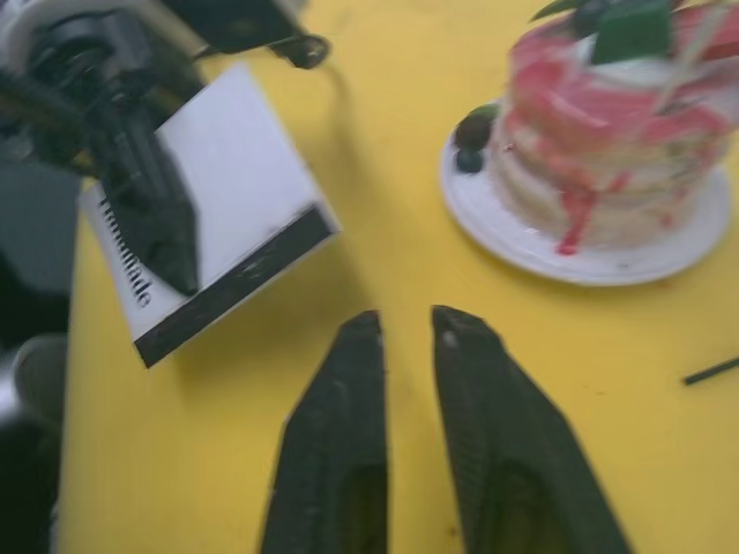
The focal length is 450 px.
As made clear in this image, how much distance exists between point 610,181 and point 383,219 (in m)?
0.10

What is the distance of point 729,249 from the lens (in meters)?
0.18

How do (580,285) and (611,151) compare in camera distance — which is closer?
(611,151)

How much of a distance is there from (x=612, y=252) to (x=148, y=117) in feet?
0.60

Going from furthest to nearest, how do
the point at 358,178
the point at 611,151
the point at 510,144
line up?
the point at 358,178 → the point at 510,144 → the point at 611,151

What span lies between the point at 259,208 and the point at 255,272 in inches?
0.83

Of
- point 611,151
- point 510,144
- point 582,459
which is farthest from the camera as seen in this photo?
point 510,144

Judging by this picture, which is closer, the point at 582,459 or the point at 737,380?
the point at 582,459

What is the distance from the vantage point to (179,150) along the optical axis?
0.526ft

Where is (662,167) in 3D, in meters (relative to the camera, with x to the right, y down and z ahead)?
(0.096, -0.035, 0.145)

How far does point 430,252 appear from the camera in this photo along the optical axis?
198 mm

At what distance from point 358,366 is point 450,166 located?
155mm

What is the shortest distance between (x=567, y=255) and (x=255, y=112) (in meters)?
0.13

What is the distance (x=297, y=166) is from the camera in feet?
0.48

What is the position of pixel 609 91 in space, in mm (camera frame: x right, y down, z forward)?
(75, -57, 139)

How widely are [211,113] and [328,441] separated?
13.6 centimetres

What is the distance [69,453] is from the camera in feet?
0.53

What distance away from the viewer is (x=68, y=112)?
155 millimetres

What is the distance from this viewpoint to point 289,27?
18.4 cm

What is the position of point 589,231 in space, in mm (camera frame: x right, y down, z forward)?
(83, -16, 168)

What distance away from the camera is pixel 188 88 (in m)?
0.18

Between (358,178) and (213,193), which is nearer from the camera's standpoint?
(213,193)

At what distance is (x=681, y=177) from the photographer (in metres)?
0.15
